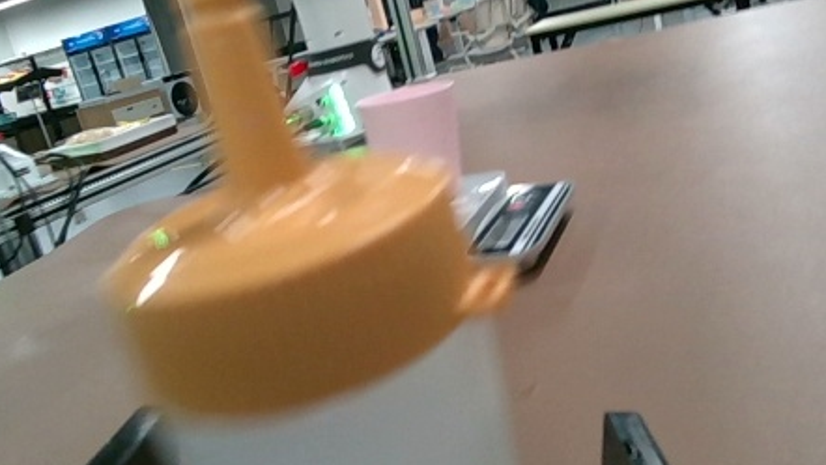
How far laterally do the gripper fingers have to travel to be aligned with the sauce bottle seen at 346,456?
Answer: 0.7 cm to the left.
